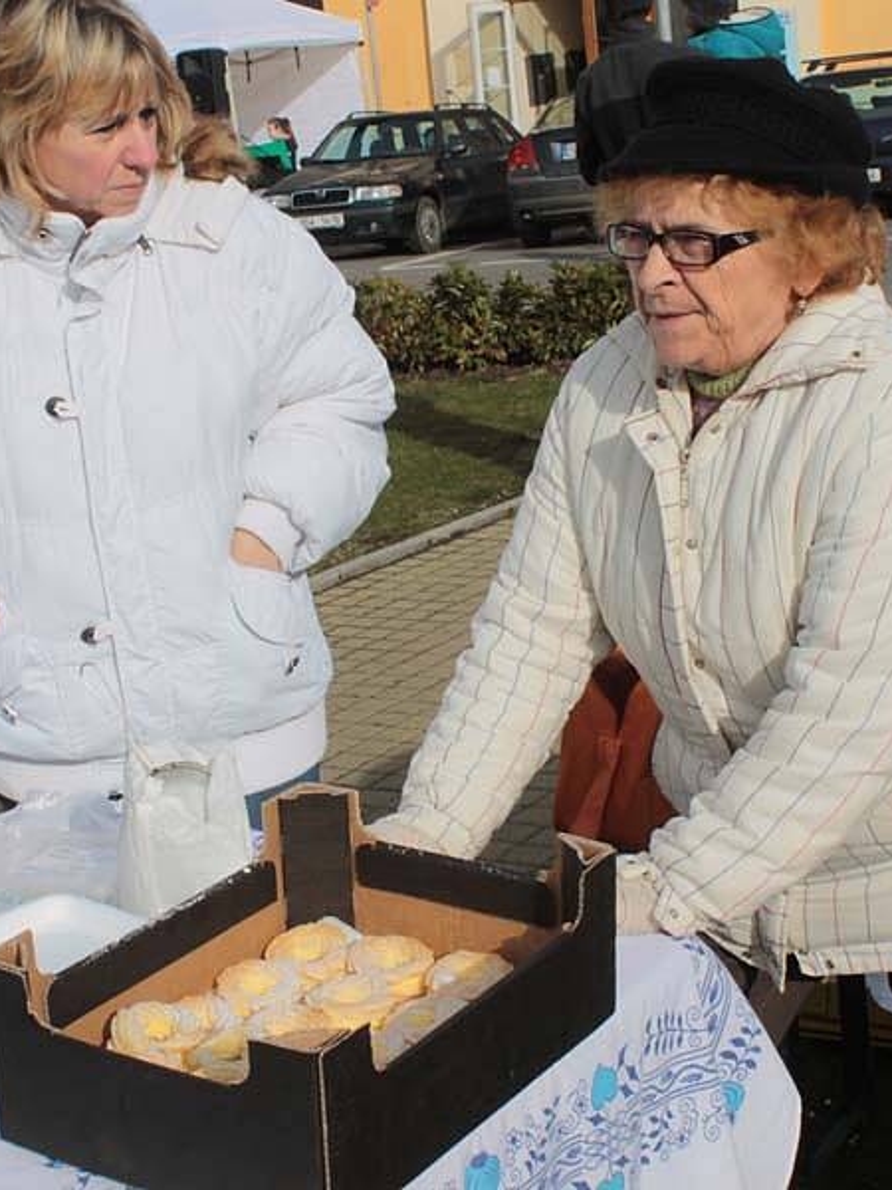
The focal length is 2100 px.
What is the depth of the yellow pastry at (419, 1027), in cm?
205.9
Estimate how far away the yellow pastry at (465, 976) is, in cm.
219.1
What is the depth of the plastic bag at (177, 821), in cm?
240.8
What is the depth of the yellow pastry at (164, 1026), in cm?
202.9
